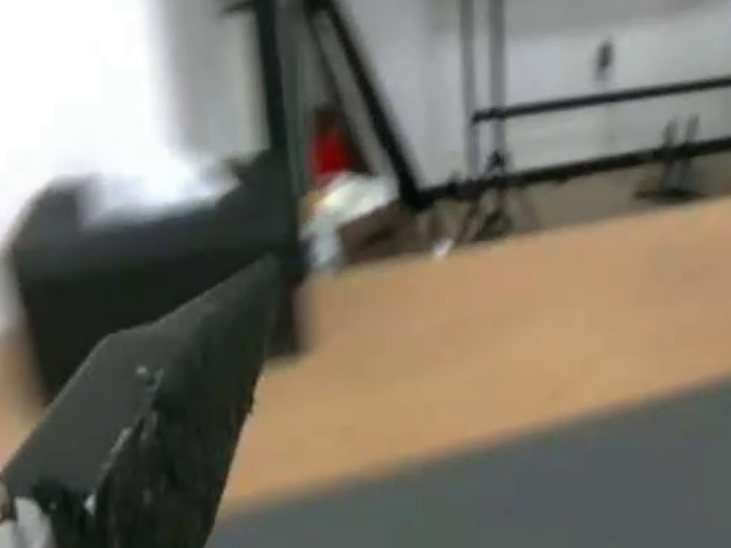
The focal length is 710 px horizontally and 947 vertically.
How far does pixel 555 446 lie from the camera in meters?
0.44

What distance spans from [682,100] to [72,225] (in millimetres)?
3060

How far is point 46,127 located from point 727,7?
3193 mm

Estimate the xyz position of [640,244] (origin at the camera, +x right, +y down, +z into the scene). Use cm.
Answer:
(27.0, -2.2, 65.4)

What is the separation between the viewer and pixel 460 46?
291.1 centimetres

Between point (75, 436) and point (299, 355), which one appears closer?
point (75, 436)

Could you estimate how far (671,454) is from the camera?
1.373ft

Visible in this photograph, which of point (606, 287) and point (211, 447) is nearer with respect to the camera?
point (211, 447)

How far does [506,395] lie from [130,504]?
425 millimetres

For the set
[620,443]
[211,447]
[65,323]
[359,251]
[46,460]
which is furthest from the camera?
[359,251]

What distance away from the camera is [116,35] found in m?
0.60

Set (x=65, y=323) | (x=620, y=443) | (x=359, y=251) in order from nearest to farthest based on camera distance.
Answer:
(x=620, y=443) → (x=65, y=323) → (x=359, y=251)

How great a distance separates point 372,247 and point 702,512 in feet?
2.32

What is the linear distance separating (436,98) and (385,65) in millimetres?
238

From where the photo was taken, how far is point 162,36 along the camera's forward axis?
1.992ft

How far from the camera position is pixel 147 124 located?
62.6 cm

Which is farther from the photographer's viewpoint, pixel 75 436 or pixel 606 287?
pixel 606 287

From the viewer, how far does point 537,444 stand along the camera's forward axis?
1.467ft

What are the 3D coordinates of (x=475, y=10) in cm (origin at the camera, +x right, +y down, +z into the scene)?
(45.1, -80.2, 283.4)

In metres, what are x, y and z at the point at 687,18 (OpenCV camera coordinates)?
(1.460, -0.881, 3.012)

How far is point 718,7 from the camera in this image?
3021mm

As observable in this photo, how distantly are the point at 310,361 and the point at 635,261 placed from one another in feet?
0.99

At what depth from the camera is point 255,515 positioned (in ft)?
1.43
